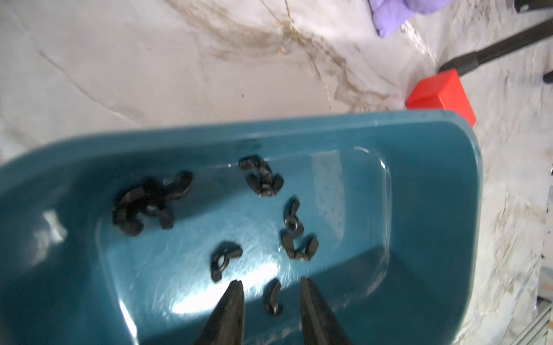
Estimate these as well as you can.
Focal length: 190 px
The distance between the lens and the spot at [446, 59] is 191 millimetres.
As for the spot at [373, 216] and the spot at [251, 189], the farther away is the spot at [373, 216].
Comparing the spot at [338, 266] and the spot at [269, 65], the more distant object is the spot at [338, 266].
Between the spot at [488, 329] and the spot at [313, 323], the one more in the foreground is the spot at [313, 323].
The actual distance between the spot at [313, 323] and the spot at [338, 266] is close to 113 millimetres.
